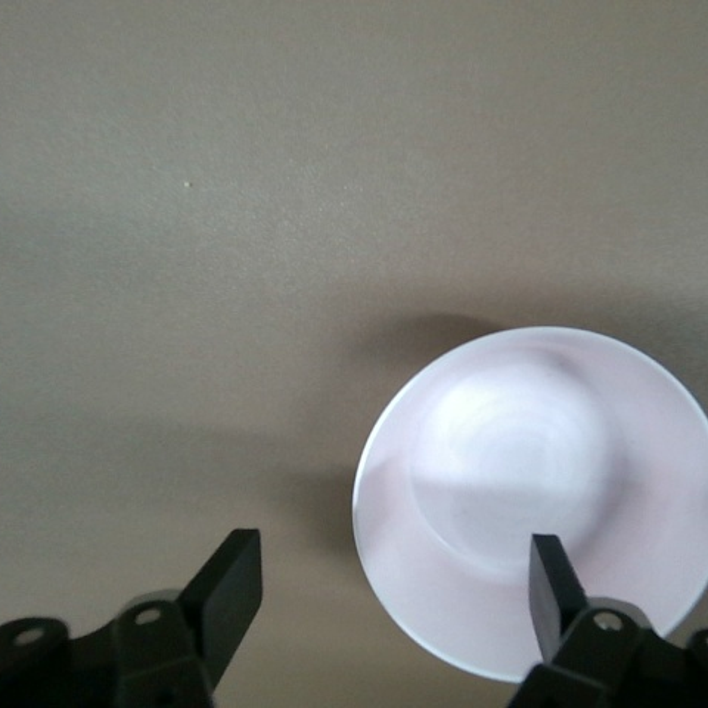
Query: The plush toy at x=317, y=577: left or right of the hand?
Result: Not in this picture.
